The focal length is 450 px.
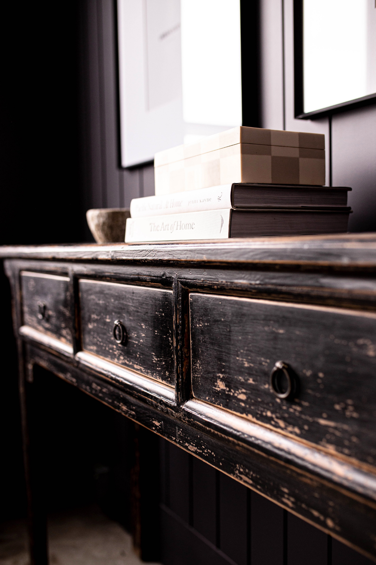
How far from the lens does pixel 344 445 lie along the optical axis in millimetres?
393

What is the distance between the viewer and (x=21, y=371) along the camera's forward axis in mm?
1294

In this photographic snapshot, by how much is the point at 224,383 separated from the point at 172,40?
111cm

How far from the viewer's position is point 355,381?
38cm

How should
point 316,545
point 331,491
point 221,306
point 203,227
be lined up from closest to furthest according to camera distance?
point 331,491
point 221,306
point 203,227
point 316,545

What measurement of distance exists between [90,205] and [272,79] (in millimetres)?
1117

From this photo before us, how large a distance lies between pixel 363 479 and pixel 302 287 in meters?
0.17

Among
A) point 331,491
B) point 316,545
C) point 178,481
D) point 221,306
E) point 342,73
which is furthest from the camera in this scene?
point 178,481

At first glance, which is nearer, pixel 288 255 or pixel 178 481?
pixel 288 255

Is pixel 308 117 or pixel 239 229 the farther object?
pixel 308 117

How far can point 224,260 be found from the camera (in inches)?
19.3

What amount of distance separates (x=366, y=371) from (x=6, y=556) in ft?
5.54

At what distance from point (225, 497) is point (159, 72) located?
1244 mm

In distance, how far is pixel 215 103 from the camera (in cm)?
109

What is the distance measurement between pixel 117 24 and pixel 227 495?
1.57m

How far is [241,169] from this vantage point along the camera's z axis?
626 mm

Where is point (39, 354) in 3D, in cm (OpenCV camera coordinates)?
(-39, 19, 119)

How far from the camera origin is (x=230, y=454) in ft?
1.78

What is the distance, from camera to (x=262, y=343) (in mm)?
477

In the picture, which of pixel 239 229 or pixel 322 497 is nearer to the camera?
pixel 322 497

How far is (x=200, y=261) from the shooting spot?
0.53m

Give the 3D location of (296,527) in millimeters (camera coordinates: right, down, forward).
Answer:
(233, 524, 959)

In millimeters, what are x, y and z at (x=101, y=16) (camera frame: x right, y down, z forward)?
(-328, -1005, 1697)
